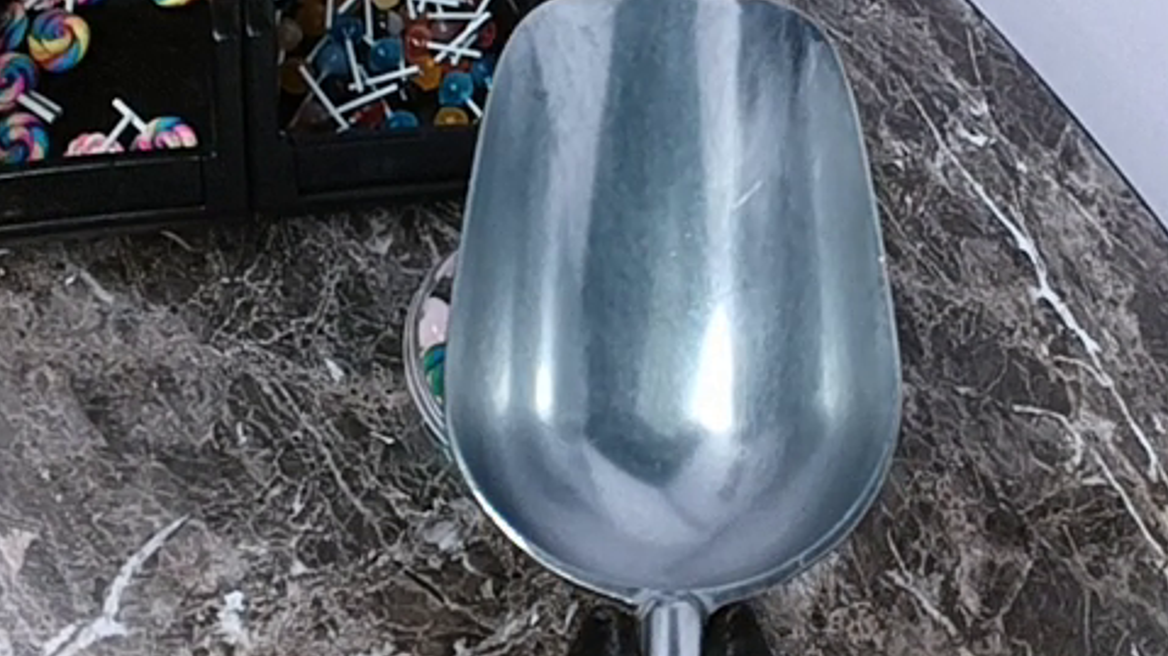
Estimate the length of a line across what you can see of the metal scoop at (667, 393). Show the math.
Physical size ≈ 5.6 cm
Edge pixels: (447, 393), (898, 393)
Size in the image = 898 − 447 = 451 px
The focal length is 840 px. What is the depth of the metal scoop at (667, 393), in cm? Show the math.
Depth = focal length × physical size ÷ size in the image = 840 × 5.6 ÷ 451 = 10.4 cm
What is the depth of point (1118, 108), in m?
0.52
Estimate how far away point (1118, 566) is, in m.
0.38
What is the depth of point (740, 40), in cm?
13.5
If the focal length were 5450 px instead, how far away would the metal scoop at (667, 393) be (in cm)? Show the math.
Depth = focal length × physical size ÷ size in the image = 5450 × 5.6 ÷ 451 = 67.7 cm
